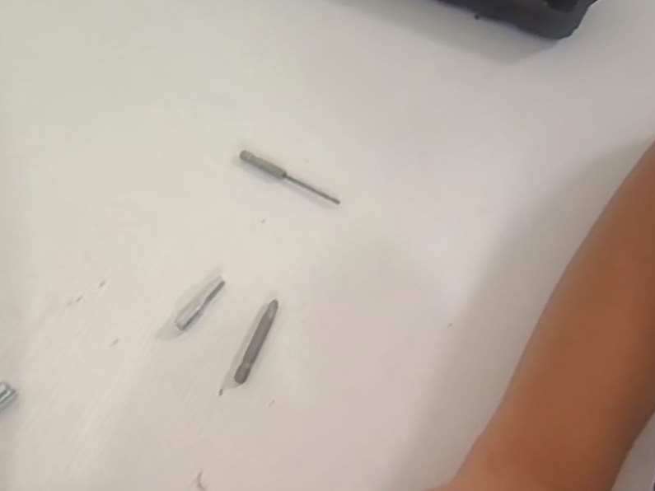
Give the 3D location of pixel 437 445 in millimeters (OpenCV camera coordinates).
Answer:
(57, 103, 309)

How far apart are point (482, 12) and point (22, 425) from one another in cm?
39.1

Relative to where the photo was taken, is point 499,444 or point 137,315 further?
point 137,315

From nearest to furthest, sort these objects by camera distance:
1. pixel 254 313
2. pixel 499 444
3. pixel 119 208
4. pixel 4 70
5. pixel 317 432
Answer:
pixel 499 444
pixel 317 432
pixel 254 313
pixel 119 208
pixel 4 70

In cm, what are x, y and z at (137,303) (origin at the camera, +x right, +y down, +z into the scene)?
(-11.1, 3.4, 36.3)

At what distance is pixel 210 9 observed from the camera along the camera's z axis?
1.510ft

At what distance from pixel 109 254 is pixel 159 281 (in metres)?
0.039

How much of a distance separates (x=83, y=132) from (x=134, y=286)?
0.116 metres

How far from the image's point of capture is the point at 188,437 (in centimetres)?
32.4

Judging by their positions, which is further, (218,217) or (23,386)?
(218,217)

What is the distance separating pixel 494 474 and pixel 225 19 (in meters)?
0.362

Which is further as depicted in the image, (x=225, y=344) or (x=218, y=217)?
(x=218, y=217)

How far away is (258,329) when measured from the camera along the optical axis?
0.340m

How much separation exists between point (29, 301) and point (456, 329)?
25.1 centimetres

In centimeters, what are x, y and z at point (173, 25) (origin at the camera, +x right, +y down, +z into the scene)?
(-11.3, -16.3, 45.5)

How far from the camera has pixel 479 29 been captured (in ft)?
1.421

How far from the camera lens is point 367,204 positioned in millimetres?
369

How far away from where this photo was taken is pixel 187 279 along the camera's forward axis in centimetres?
36.4

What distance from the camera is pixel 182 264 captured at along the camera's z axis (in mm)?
370

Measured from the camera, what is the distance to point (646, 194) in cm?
30.5

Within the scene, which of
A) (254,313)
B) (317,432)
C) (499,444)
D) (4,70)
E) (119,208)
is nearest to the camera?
(499,444)

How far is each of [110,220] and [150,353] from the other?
94 mm

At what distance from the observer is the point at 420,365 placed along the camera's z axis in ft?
1.065
